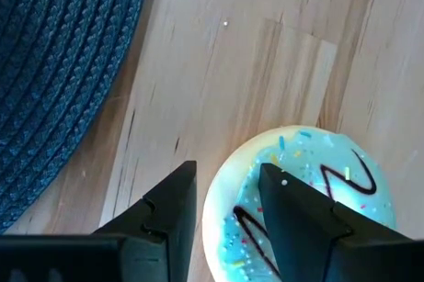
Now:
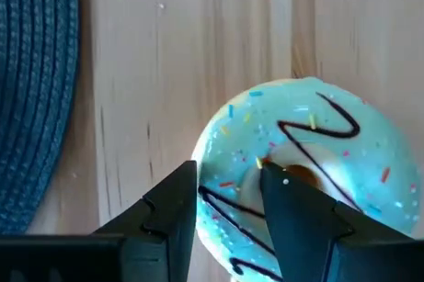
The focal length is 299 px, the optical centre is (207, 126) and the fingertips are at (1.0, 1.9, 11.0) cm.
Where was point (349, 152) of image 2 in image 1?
[365, 206]
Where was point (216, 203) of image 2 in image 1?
[249, 227]
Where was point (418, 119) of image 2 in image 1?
[398, 184]
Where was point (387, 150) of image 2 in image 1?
[389, 211]
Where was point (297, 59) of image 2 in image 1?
[325, 110]
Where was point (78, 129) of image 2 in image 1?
[104, 122]
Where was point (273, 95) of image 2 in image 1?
[319, 140]
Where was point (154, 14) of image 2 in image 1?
[216, 27]
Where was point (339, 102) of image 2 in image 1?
[366, 162]
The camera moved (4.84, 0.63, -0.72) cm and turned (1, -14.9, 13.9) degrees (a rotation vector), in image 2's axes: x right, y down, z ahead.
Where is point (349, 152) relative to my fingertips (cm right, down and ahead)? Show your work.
In image 1: (365, 206)
Lens distortion: small
Corrected for the turn = (365, 206) rotated by (-1, 14.9, -13.9) degrees = (504, 169)
Shift in x = 504 − 349 = 155 px
Pixels from centre = 504 − 207 = 297 px
Depth = (focal length × move right − pixels from centre × move ahead) ÷ shift = (299 × 4.84 − 297 × (-0.72)) ÷ 155 = (1447.16 − (-213.84)) ÷ 155 = 1661 ÷ 155 = 10.7 cm
Right of the camera = (x − centre x) × depth ÷ focal length = (349 − 207) × 10.7 ÷ 299 = 5.1 cm
Down from the camera = (y − centre y) × depth ÷ focal length = (152 − 126) × 10.7 ÷ 299 = 0.9 cm
Offset = (right, down, depth) − fingertips = (5.1, 0.9, 10.7) − (1.0, 1.9, 11.0) = (4.1, -1.0, -0.3) cm
Is that point where the fingertips would close? maybe
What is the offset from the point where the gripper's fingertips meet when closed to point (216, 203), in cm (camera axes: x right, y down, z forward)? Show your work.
In image 1: (249, 227)
Lens distortion: small
Corrected for the turn = (249, 227) rotated by (-1, 14.9, -13.9) degrees = (360, 218)
Shift in x = 360 − 216 = 144 px
Pixels from centre = 360 − 207 = 153 px
Depth = (focal length × move right − pixels from centre × move ahead) ÷ shift = (299 × 4.84 − 153 × (-0.72)) ÷ 144 = (1447.16 − (-110.16)) ÷ 144 = 1557.32 ÷ 144 = 10.8 cm
Right of the camera = (x − centre x) × depth ÷ focal length = (216 − 207) × 10.8 ÷ 299 = 0.3 cm
Down from the camera = (y − centre y) × depth ÷ focal length = (203 − 126) × 10.8 ÷ 299 = 2.8 cm
Offset = (right, down, depth) − fingertips = (0.3, 2.8, 10.8) − (1.0, 1.9, 11.0) = (-0.7, 0.9, -0.2) cm
Is that point where the fingertips would close? yes
